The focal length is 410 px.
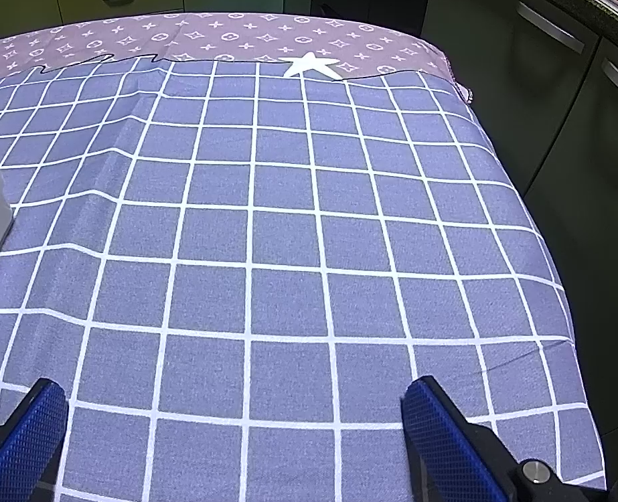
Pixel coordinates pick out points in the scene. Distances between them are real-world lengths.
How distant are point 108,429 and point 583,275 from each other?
0.65 m

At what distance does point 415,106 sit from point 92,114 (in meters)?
0.18

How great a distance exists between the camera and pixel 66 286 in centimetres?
12.5

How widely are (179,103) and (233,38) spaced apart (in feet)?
0.32

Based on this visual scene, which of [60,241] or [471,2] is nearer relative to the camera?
[60,241]

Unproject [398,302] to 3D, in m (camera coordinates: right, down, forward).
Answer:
(0.032, 0.018, 0.141)

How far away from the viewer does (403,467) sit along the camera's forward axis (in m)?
0.11

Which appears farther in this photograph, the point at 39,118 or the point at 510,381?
the point at 39,118

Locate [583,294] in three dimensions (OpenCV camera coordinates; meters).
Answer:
(0.433, 0.059, 0.536)

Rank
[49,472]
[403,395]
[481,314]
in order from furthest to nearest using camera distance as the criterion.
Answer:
[481,314]
[403,395]
[49,472]

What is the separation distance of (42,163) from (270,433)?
0.522 ft

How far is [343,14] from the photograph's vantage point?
1.08 m

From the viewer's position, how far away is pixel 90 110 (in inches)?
7.59

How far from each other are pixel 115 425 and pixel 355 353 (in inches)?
2.99

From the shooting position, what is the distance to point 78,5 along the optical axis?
116.4cm

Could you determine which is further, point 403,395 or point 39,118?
point 39,118

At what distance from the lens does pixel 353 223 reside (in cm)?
16.1

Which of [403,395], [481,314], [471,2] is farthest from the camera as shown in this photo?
[471,2]

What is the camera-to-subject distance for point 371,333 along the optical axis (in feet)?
0.43

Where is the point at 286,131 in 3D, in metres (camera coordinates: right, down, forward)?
(-0.010, -0.058, 0.195)

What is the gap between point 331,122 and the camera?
205 mm

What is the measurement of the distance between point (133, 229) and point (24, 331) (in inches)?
2.21

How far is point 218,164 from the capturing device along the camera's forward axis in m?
0.17
